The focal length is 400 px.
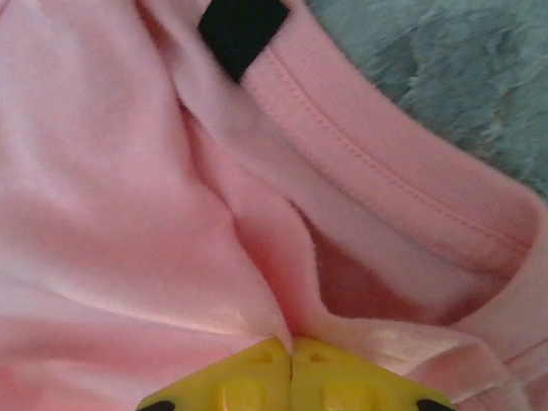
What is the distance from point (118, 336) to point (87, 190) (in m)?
0.044

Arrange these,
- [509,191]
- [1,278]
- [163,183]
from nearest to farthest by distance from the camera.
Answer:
[509,191]
[163,183]
[1,278]

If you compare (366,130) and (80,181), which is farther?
(80,181)

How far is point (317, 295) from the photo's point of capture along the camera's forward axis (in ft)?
0.306

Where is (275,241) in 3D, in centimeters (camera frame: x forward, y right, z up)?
(9.7, 0.0, -0.9)

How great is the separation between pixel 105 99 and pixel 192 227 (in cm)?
4.0

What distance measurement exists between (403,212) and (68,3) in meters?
0.098

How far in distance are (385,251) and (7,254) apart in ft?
0.368

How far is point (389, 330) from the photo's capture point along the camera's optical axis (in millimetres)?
90

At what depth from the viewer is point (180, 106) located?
10.1 cm

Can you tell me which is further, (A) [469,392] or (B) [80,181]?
(B) [80,181]

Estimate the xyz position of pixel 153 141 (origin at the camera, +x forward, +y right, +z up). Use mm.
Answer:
(101, -30, 16)

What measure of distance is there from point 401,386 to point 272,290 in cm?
3.9

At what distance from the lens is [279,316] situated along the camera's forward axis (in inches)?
3.72

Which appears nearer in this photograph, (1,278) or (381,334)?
(381,334)

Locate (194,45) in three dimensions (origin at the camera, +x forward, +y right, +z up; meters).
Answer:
(0.096, -0.019, 0.038)

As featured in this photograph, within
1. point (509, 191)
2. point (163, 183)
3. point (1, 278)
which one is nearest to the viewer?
point (509, 191)

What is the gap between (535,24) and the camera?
7.5cm

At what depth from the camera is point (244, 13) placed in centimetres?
9.1

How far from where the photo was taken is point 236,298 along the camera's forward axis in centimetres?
9.8

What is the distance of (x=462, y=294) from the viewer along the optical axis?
3.61 inches

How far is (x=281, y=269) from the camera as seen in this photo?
96 mm

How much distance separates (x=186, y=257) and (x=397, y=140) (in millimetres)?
60
